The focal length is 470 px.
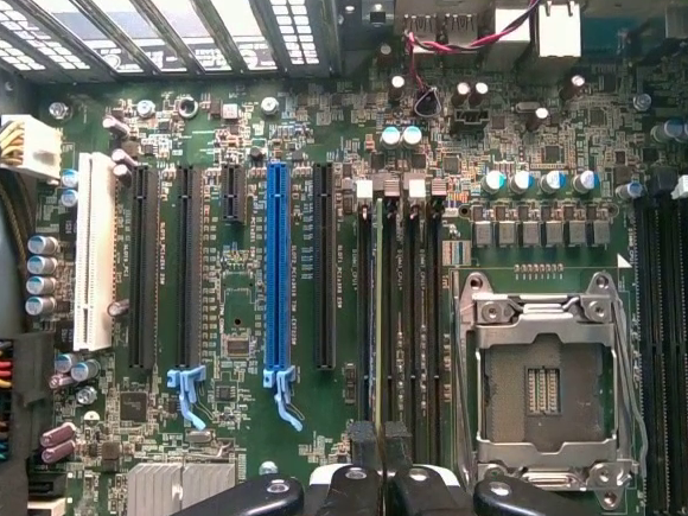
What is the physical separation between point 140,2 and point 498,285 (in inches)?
7.00

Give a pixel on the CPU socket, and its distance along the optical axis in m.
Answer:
[545, 381], 0.202 m

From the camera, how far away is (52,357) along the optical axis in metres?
0.212

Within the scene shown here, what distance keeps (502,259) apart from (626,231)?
58 millimetres

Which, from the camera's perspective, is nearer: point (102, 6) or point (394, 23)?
point (102, 6)

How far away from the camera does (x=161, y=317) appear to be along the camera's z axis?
8.44 inches

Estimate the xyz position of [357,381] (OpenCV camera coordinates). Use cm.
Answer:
(0.6, 5.5, 20.7)

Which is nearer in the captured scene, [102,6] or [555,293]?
[102,6]

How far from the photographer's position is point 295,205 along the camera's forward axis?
0.704ft

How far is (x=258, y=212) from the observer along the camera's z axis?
21.5 centimetres

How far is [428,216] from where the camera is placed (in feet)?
0.679

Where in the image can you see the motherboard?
(233, 120)

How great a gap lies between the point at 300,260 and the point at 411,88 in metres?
0.094

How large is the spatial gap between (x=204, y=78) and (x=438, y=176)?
0.388 ft

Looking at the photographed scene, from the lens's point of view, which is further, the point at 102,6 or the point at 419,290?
the point at 419,290

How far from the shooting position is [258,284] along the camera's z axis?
213mm

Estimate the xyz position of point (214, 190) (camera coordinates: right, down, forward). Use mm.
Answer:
(-60, -31, 217)

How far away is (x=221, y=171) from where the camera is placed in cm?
21.7

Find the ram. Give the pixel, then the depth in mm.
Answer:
(378, 322), 204 mm

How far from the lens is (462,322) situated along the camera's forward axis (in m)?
0.205
